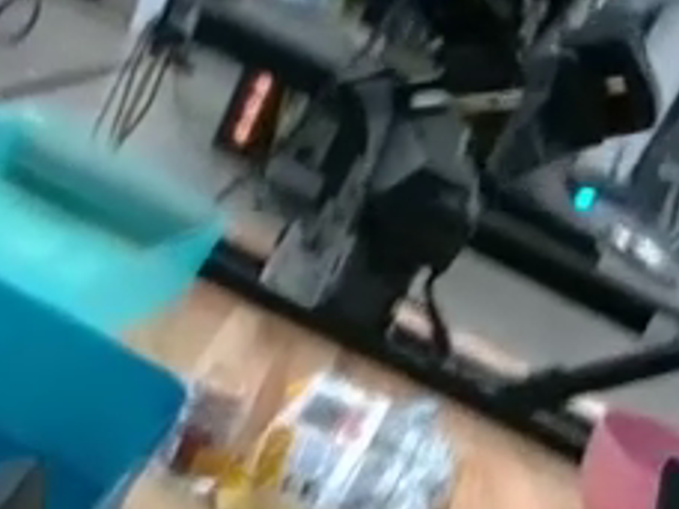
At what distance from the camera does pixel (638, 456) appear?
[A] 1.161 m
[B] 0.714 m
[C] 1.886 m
[B] 0.714 m
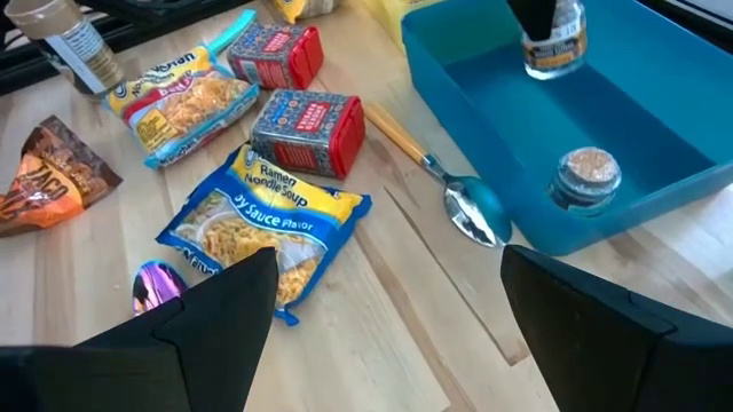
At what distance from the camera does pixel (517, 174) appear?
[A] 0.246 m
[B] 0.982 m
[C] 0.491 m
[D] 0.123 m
[A] 0.246 m
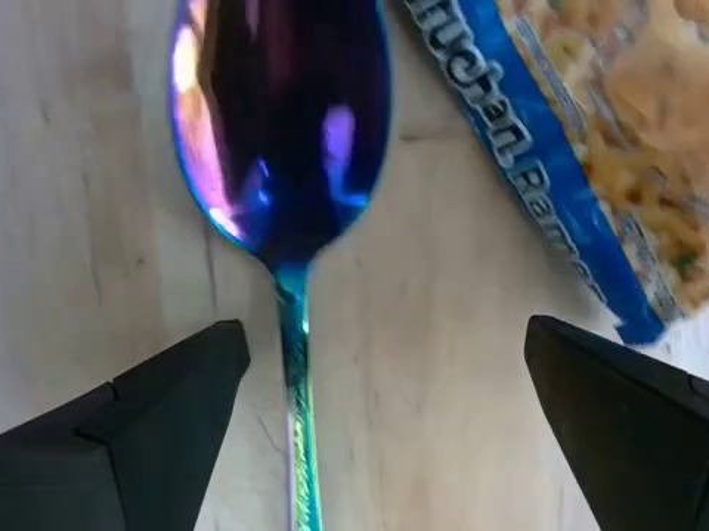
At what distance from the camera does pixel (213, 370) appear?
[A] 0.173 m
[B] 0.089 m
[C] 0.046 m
[B] 0.089 m
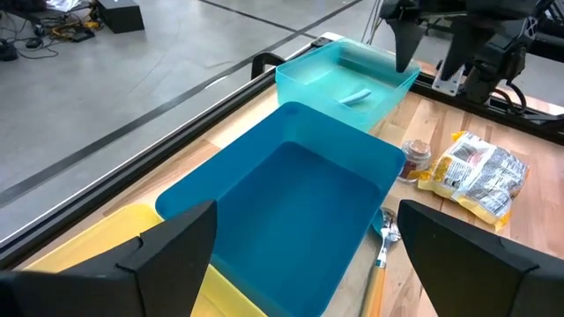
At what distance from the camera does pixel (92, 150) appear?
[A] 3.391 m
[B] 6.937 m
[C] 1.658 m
[C] 1.658 m
